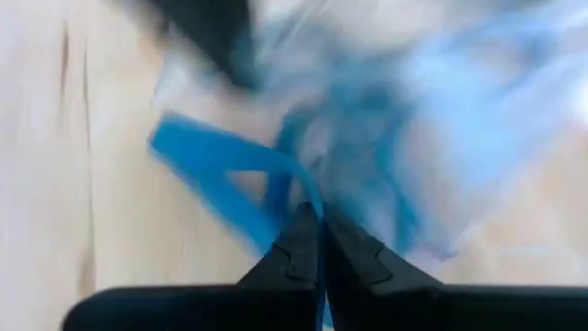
| camera proximity point <329, 48> vs point <94, 127> | point <94, 127> |
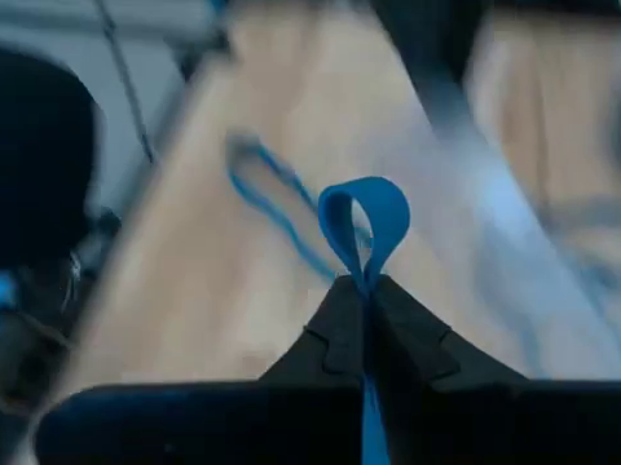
| camera proximity point <440, 287> vs point <547, 25> | point <440, 287> |
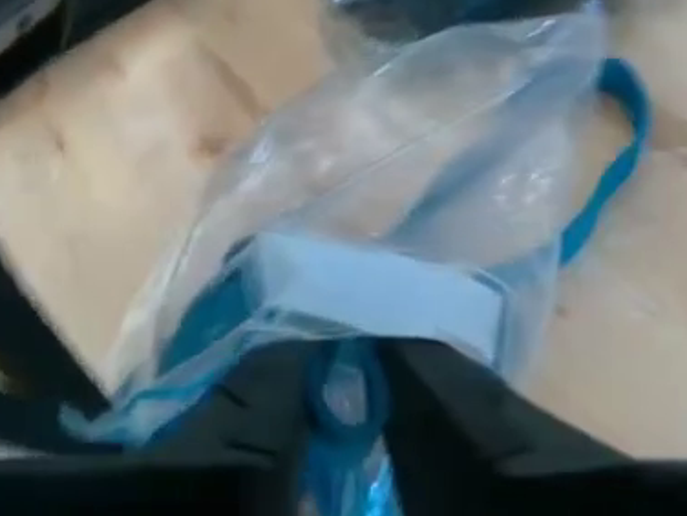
| camera proximity point <404, 473> vs point <108, 280> | point <404, 473> |
